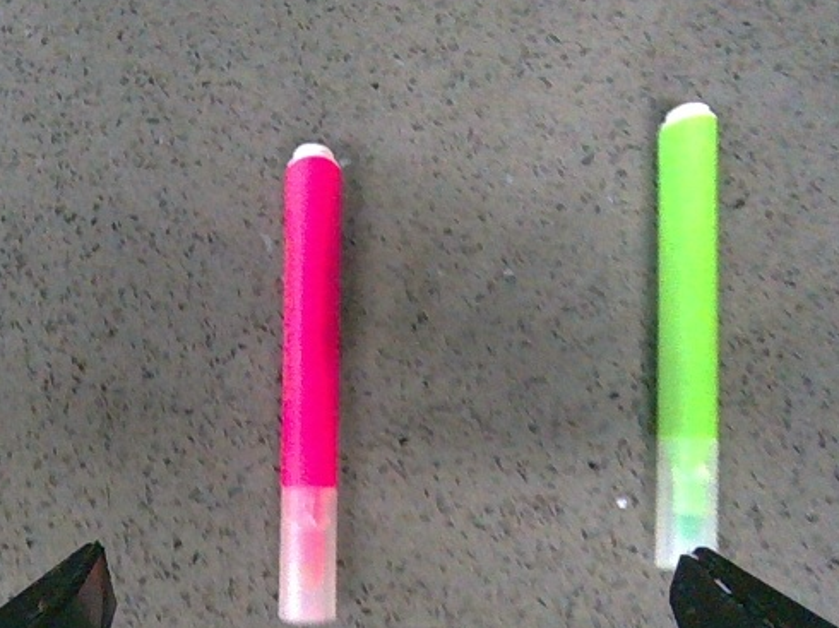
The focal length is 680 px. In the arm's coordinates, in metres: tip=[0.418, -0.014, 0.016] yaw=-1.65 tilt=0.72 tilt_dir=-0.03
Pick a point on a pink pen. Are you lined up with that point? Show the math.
Pink pen: at (312, 187)
Spot straight below the gripper: (366, 559)
Gap right in the picture: about -0.015 m
Gap up in the picture: about 0.098 m
Picture right, in the arm's axes = (cos(yaw), sin(yaw)) = (cos(-1.65), sin(-1.65)) = (-0.079, -0.997)
Picture up, in the arm's axes = (-sin(yaw), cos(yaw)) = (0.997, -0.079)
Move = gap right * picture right + gap up * picture up = -0.015 * (-0.079, -0.997) + 0.098 * (0.997, -0.079) = (0.099, 0.007) m
New position = tip + move = (0.418, -0.014) + (0.099, 0.007) = (0.517, -0.007) m
Length of the move = sqrt(0.099^2 + 0.007^2) = 0.099 m
Lined up (within 0.02 m)? 0.099 >= 0.02, so no
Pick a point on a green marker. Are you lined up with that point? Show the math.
Green marker: at (689, 130)
Spot straight below the gripper: (366, 559)
Gap right in the picture: about 0.087 m
Gap up in the picture: about 0.116 m
Picture right, in the arm's axes = (cos(yaw), sin(yaw)) = (cos(-1.65), sin(-1.65)) = (-0.079, -0.997)
Picture up, in the arm's axes = (-sin(yaw), cos(yaw)) = (0.997, -0.079)
Move = gap right * picture right + gap up * picture up = 0.087 * (-0.079, -0.997) + 0.116 * (0.997, -0.079) = (0.109, -0.096) m
New position = tip + move = (0.418, -0.014) + (0.109, -0.096) = (0.527, -0.110) m
Length of the move = sqrt(0.109^2 + (-0.096)^2) = 0.145 m
Lined up (within 0.02 m)? 0.145 >= 0.02, so no
